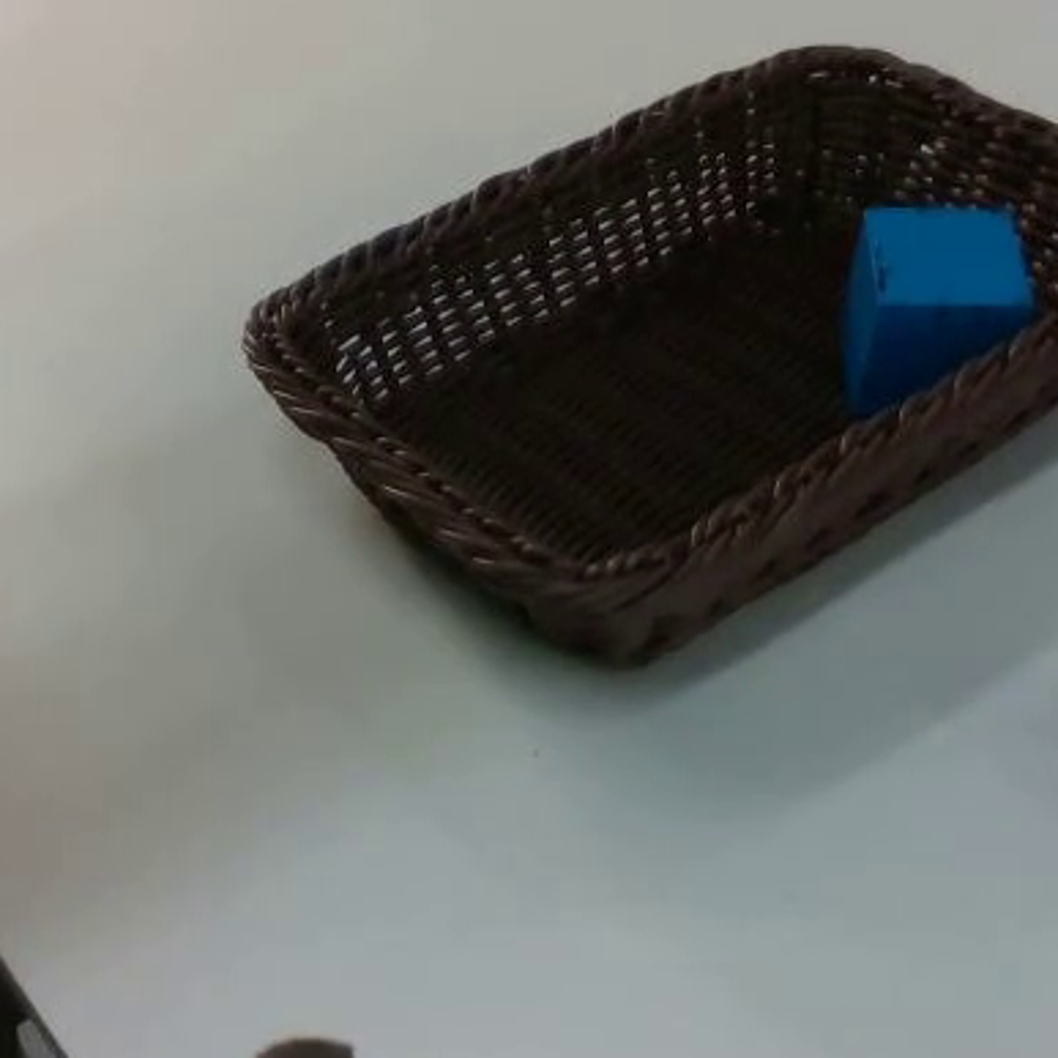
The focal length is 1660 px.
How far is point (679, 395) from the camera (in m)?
0.605
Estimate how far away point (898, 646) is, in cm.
52.6
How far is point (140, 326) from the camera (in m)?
0.662
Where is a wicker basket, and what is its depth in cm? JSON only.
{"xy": [572, 370], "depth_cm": 61.8}
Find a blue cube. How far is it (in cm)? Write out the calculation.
Position in the image: (941, 293)
Edges: (846, 311), (1034, 311)
Size in pixels = 1034 − 846 = 188 px
True size ≈ 6.5 cm
Distance = focal length × true size / size in pixels = 1660 × 6.5 / 188 = 57.4 cm
